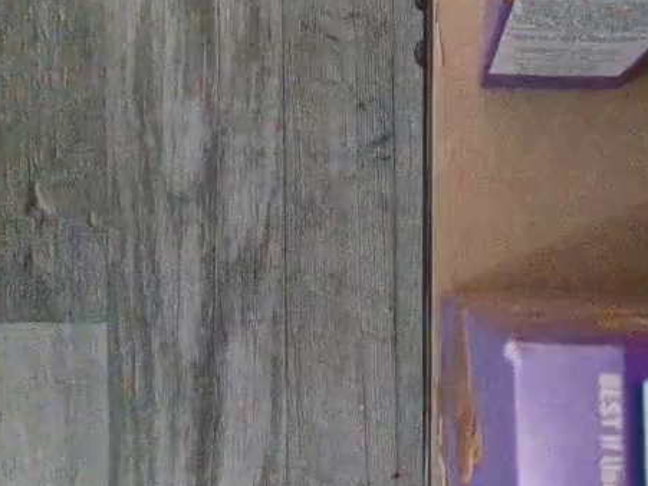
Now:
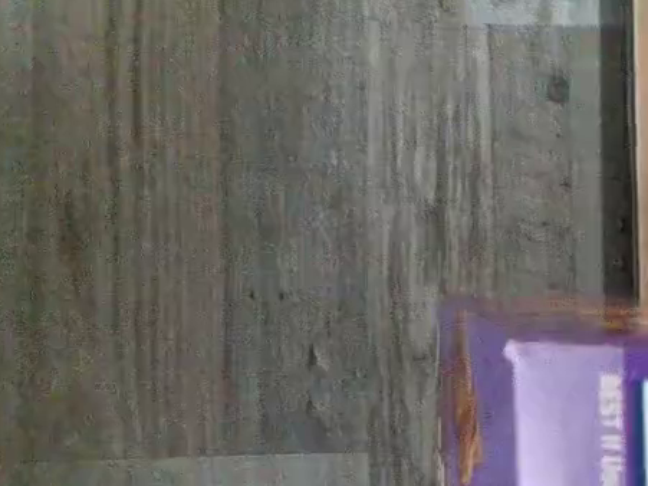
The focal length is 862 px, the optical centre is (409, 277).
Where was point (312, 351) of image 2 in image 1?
[32, 189]
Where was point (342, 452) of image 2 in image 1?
[73, 322]
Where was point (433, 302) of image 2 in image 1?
[196, 122]
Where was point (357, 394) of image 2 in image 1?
[91, 246]
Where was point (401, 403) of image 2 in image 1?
[151, 259]
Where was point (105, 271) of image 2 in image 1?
out of view
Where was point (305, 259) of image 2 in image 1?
[22, 64]
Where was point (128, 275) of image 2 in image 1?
out of view
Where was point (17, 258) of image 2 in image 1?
out of view
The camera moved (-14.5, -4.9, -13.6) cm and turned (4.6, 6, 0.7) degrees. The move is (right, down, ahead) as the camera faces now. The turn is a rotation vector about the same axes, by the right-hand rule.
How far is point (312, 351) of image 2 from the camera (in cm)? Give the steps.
In image 1: (32, 189)
Lens distortion: small
Without the rotation = (32, 189) rotated by (-4.6, -6, -0.7) degrees = (-80, 261)
Disparity in x = -80 - 312 = -392 px
Pixels from centre = -80 - 409 = -489 px
Depth = (focal length × move right - pixels from centre × move ahead) / disparity = (862 × (-14.5) - (-489) × (-13.6)) / (-392) = (-12499 - 6650.4) / (-392) = -19149.4 / (-392) = 48.9 cm
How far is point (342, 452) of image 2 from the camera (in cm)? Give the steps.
In image 1: (73, 322)
Lens distortion: small
Without the rotation = (73, 322) rotated by (-4.6, -6, -0.7) degrees = (-38, 401)
Disparity in x = -38 - 342 = -380 px
Pixels from centre = -38 - 409 = -447 px
Depth = (focal length × move right - pixels from centre × move ahead) / disparity = (862 × (-14.5) - (-447) × (-13.6)) / (-380) = (-12499 - 6079.2) / (-380) = -18578.2 / (-380) = 48.9 cm
